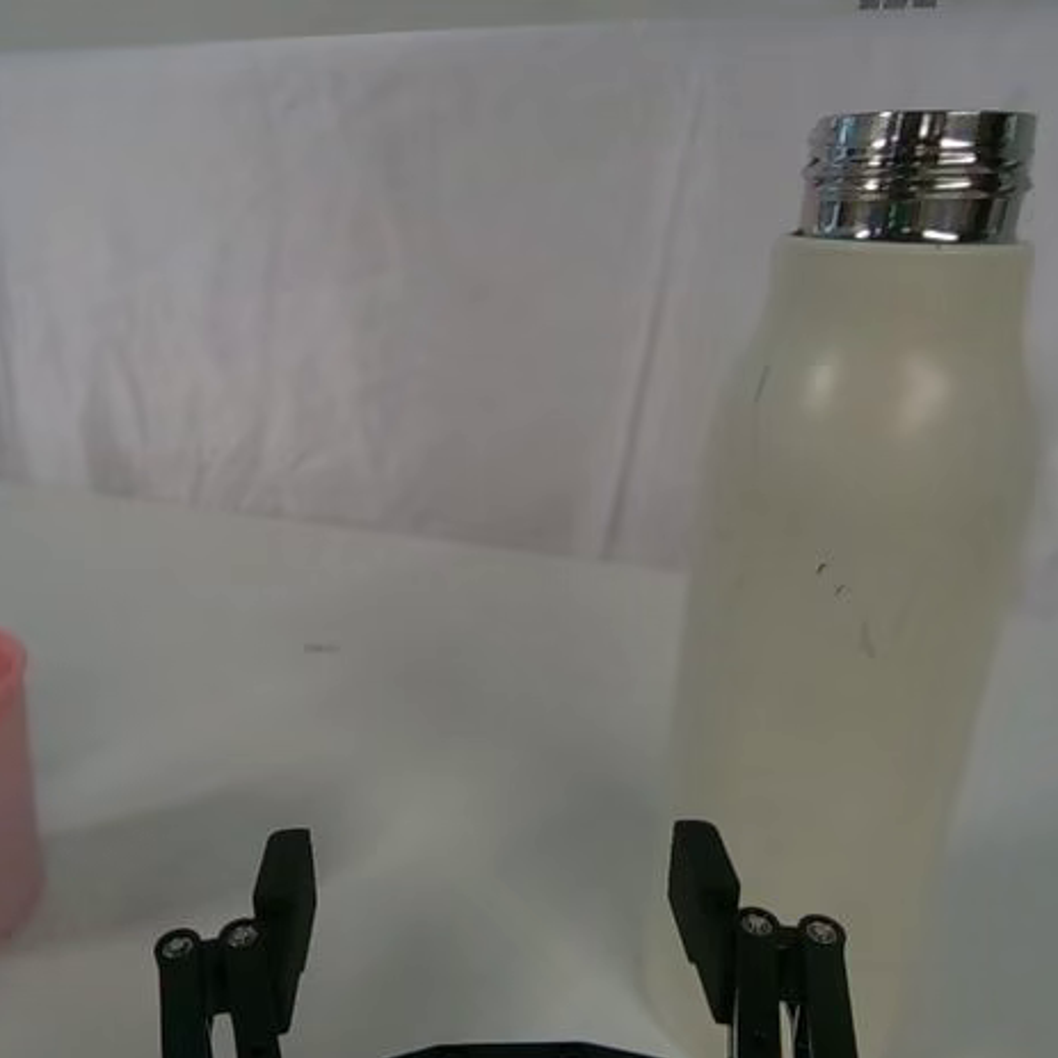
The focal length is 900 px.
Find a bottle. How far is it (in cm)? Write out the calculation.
Location: (869, 462)
Endpoints: (695, 545), (1004, 607)
Size in the image = √((1004 - 695)² + (607 - 545)²) = 315 px
Physical size ≈ 6.3 cm
Distance = focal length · physical size / size in the image = 900 · 6.3 / 315 = 18.0 cm
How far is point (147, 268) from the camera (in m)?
0.67
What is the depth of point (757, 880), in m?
0.21
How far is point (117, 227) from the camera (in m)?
0.66
